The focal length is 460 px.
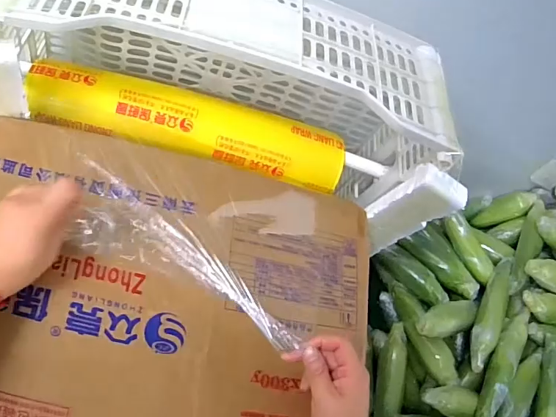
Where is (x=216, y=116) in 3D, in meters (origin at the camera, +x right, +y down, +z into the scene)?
(-0.073, -0.112, 0.546)

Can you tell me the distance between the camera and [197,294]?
17.67 inches

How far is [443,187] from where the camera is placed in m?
0.478

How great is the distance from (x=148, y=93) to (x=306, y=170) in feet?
0.720

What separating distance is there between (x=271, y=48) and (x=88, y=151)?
0.227 m

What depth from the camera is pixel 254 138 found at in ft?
1.835

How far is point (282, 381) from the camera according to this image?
1.474ft

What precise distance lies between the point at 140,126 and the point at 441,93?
0.368m

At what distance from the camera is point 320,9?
503 millimetres

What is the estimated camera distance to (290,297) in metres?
0.496

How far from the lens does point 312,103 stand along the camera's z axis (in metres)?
0.623

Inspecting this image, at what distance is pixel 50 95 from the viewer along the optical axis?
0.479 meters

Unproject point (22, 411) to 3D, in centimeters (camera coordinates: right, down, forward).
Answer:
(-21.1, 18.3, 32.2)

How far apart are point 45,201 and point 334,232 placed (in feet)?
1.138

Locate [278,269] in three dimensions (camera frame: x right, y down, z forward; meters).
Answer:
(0.001, 0.067, 0.502)

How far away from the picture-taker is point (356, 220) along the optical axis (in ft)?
1.911
